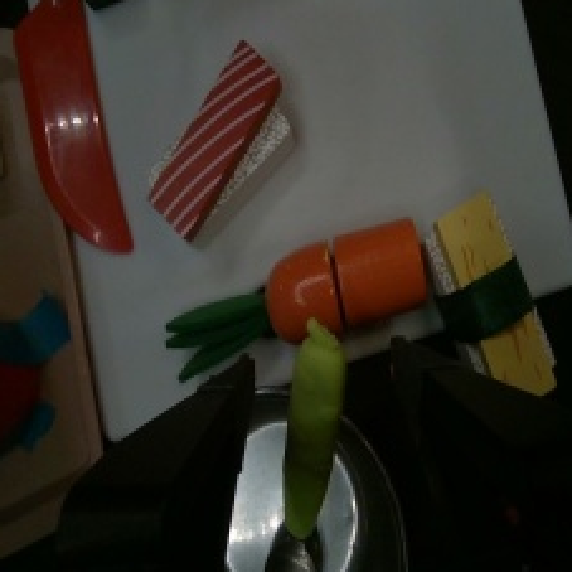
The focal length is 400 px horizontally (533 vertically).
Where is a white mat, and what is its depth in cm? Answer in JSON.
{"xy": [434, 91], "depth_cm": 22.6}
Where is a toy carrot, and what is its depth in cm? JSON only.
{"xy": [374, 270], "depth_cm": 18.9}
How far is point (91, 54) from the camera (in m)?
0.236
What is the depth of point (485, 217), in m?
0.190
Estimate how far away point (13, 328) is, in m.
0.224
